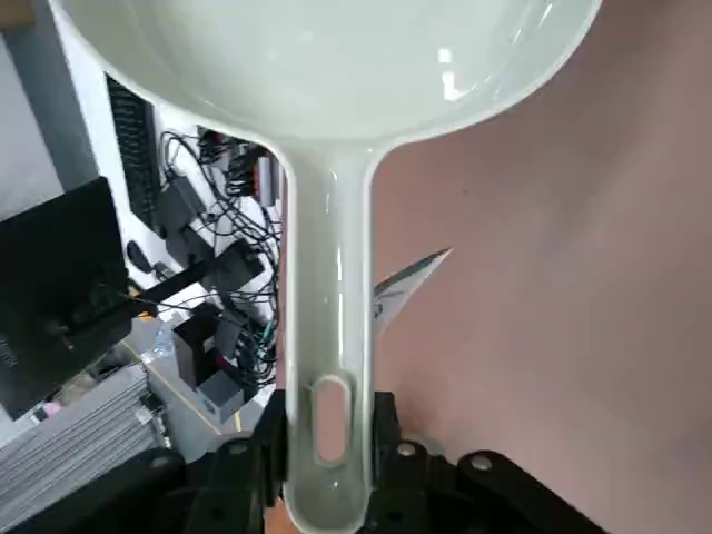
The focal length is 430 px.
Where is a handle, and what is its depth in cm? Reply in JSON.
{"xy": [329, 288], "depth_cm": 15.3}
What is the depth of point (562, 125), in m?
0.414
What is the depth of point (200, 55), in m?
0.189
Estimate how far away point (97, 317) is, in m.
0.919
